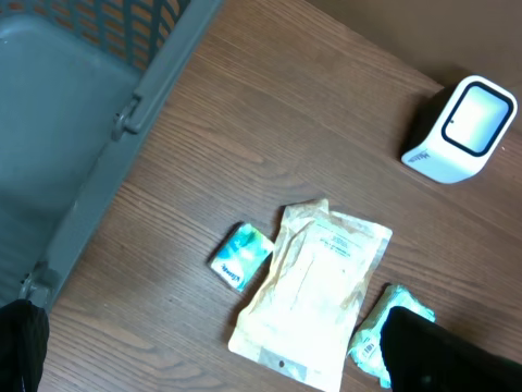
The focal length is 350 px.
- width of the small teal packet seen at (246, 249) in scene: 2.0 in
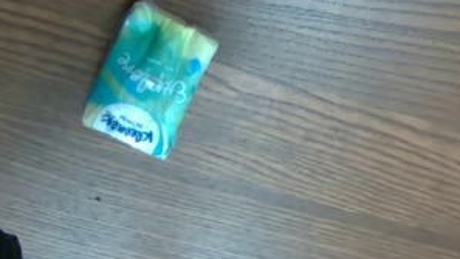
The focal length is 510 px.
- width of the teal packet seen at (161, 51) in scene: 1.9 in
